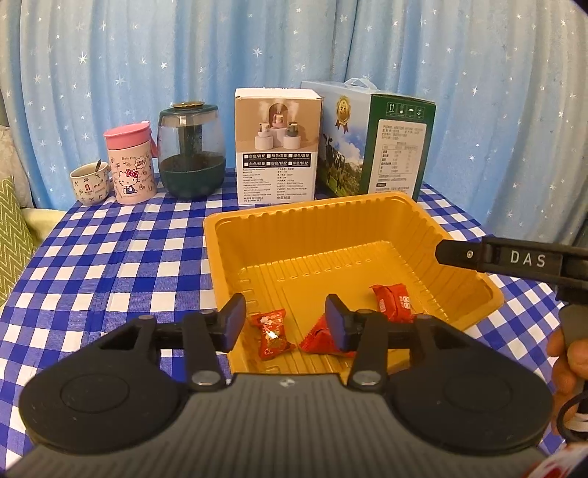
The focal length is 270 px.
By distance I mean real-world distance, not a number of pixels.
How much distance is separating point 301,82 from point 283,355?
52.4 cm

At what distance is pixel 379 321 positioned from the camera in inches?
3.57

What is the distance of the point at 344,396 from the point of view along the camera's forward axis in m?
0.053

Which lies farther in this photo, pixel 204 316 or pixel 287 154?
pixel 287 154

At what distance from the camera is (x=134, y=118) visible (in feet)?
2.184

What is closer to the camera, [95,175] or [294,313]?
[294,313]

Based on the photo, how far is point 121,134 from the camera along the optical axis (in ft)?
1.272

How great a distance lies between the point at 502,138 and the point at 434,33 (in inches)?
16.65

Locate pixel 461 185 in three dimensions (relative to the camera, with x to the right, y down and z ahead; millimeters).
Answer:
(562, -152, 744)

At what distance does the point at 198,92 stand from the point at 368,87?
45.2 centimetres

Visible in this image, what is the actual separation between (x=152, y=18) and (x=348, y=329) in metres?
0.811

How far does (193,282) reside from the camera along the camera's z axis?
304mm

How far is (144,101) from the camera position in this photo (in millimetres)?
635

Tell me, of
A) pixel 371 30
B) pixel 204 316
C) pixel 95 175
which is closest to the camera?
pixel 204 316

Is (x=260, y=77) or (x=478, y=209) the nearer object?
(x=260, y=77)

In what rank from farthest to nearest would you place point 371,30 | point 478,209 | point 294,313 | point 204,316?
point 478,209 → point 371,30 → point 294,313 → point 204,316

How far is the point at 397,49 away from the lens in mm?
497

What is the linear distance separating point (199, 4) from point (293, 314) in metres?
0.722

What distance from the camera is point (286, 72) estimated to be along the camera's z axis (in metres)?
0.534

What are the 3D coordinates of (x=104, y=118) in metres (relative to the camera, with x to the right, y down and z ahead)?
(-0.572, -0.357, 0.666)

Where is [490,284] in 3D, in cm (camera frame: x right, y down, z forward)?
(21.9, 5.5, 23.0)

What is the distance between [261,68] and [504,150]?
825mm

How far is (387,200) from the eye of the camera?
1.161 ft
